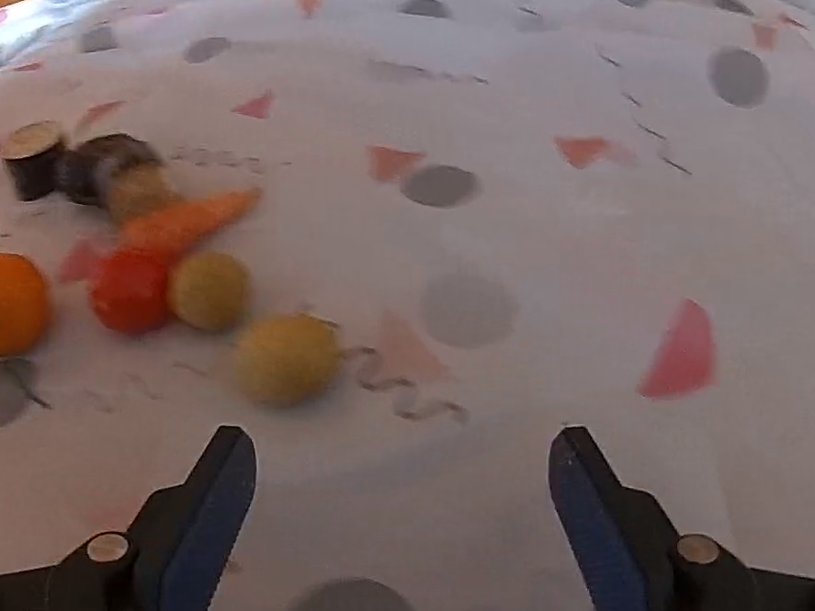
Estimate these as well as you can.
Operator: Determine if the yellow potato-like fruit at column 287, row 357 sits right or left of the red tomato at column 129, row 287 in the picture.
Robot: right
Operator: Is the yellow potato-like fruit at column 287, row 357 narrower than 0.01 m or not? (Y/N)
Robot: N.
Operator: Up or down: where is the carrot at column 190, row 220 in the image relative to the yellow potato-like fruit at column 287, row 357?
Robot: up
